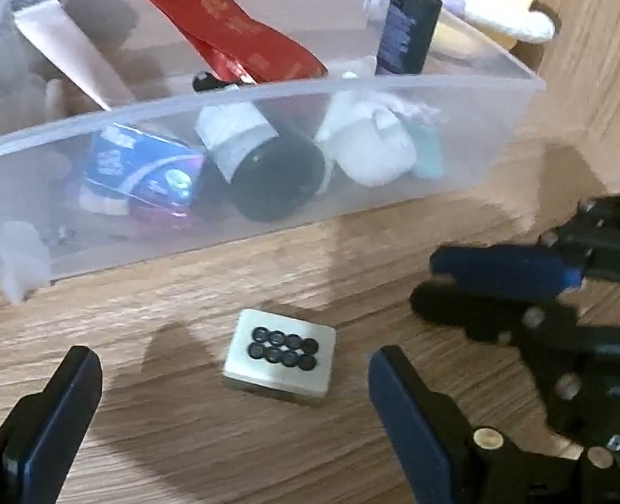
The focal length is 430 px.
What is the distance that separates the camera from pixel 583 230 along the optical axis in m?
0.139

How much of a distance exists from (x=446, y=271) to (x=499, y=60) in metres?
0.128

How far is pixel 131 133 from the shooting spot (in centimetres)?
11.4

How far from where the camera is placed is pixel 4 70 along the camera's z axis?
14.9 centimetres

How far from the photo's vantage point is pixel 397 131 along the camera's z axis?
16.9cm

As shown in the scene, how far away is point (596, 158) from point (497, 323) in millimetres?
275

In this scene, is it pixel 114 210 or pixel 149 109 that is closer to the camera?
pixel 149 109

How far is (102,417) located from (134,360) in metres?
0.025

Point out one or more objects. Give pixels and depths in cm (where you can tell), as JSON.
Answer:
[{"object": "clear plastic bin", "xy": [236, 98]}, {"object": "cream mahjong tile", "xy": [280, 364], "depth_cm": 13.4}]

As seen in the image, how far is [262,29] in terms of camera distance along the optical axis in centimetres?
22.2

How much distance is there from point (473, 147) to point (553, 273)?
0.301 ft

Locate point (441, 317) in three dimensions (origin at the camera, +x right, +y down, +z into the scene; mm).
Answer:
(49, 24, 151)

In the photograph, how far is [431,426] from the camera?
0.270 ft

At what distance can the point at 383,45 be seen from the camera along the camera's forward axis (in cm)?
20.1

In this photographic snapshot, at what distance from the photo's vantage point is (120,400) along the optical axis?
131 mm

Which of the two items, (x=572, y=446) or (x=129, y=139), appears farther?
(x=572, y=446)

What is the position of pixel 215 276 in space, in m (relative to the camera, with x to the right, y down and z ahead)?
(-0.039, 0.010, 0.171)

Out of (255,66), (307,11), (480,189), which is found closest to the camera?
(255,66)
